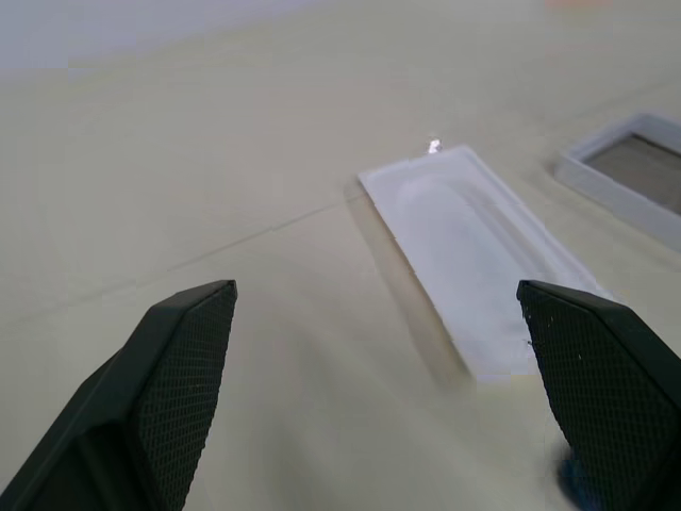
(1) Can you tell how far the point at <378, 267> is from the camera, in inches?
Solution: The point at <378, 267> sits about 9.1 in away.
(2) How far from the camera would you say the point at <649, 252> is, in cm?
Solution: It's 22.7 cm away.
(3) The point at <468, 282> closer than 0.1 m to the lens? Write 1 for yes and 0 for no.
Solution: 0
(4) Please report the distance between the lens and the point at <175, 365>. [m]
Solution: 0.067 m or so.
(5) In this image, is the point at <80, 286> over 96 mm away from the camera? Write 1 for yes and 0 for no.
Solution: 1
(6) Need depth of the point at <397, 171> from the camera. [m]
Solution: 0.283 m or so.
